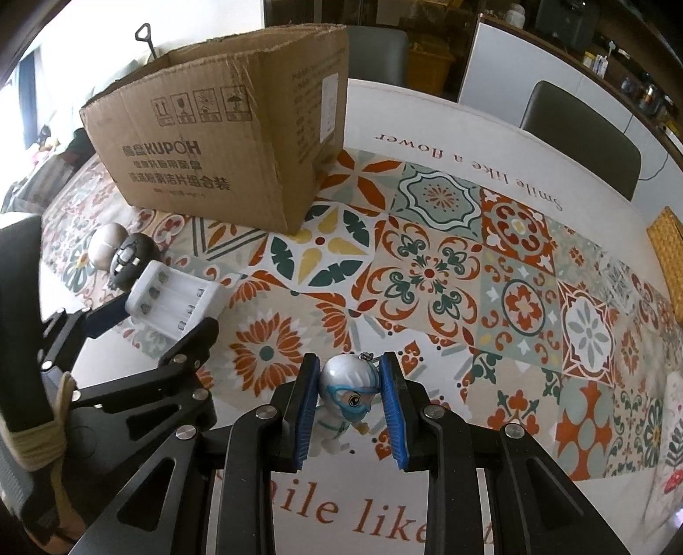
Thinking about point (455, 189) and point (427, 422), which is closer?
point (427, 422)

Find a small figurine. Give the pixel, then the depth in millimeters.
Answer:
(347, 398), 92 millimeters

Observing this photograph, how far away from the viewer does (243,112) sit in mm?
124

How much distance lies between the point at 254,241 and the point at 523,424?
0.842 feet

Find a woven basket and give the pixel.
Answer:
[670,258]

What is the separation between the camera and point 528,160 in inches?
12.98

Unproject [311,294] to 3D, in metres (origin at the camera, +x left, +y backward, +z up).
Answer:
(0.021, -0.192, -0.012)

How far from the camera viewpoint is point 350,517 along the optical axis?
0.113 metres

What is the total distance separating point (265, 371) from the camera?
162mm

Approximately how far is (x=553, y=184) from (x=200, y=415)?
48.1cm

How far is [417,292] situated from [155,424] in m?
0.184

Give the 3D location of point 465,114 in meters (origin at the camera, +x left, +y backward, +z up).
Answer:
(-0.224, -0.395, 0.304)

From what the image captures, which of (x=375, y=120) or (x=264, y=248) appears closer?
(x=264, y=248)

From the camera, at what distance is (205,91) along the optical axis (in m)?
0.113

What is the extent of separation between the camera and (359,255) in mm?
211

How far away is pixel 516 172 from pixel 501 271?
20.2 centimetres

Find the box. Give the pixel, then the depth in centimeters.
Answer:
(223,144), 14.8 centimeters

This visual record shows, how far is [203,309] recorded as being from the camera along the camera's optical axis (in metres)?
0.153

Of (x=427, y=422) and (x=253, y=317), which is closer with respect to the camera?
(x=427, y=422)

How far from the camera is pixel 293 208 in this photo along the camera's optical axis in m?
0.199
